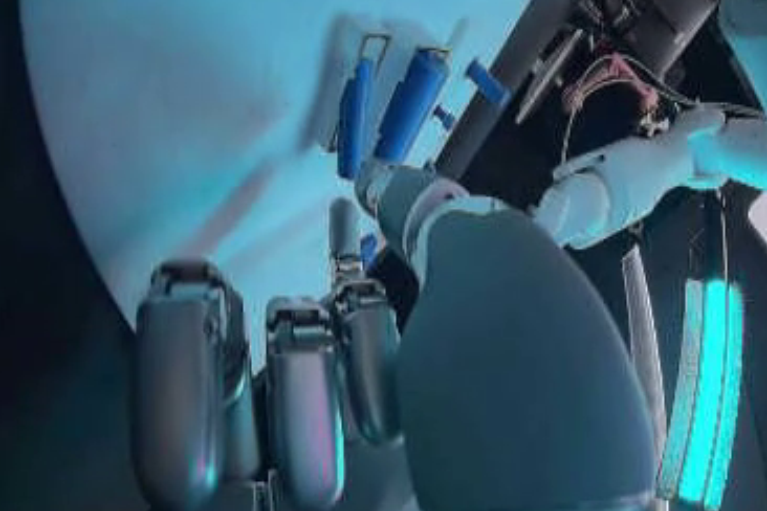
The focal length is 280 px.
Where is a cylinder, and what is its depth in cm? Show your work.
Location: (418, 105)
Edges: (391, 96), (430, 113)
Size in pixels = sqrt((430 - 391)**2 + (113 - 96)**2) = 43 px
Actual size ~ 2.3 cm
Depth = focal length * actual size / size in pixels = 280 * 2.3 / 43 = 15.0 cm
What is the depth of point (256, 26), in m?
0.072
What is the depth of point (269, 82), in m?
0.093
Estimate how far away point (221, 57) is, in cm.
6.8
